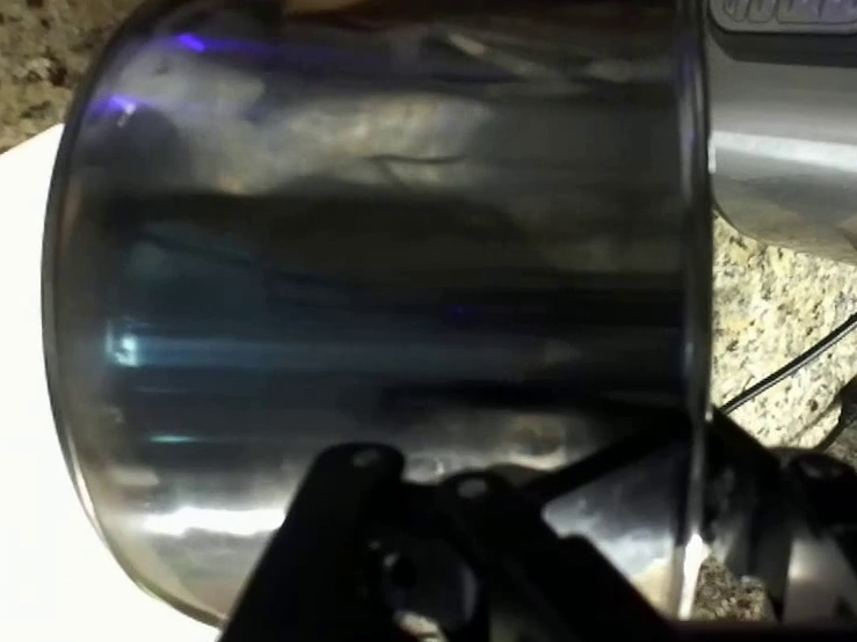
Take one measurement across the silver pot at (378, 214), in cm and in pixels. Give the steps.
True size ~ 11.5 cm
Opposite edges: (44, 297), (708, 284)
Apparent size = sqrt((708 - 44)**2 + (297 - 284)**2) = 664 px
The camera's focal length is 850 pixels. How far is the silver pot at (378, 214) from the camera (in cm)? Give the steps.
Depth = focal length * true size / apparent size = 850 * 11.5 / 664 = 14.7 cm
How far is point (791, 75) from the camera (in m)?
0.42
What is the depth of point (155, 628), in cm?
59.7
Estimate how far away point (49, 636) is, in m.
0.55
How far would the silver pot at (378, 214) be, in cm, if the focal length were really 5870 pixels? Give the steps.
Depth = focal length * true size / apparent size = 5870 * 11.5 / 664 = 101.7 cm
